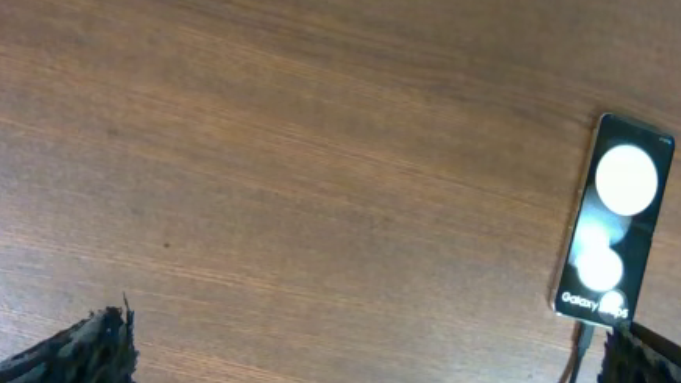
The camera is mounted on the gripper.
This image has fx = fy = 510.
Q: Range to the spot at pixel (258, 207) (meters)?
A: Roughly 0.363 m.
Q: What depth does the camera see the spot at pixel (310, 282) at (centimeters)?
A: The camera is 36.6 cm from the spot at pixel (310, 282).
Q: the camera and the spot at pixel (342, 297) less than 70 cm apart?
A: Yes
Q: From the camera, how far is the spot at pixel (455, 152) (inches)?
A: Depth: 14.9 in.
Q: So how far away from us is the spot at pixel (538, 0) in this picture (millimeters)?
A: 388 mm.
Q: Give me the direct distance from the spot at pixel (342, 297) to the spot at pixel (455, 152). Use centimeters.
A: Somewhere around 13.6 cm.
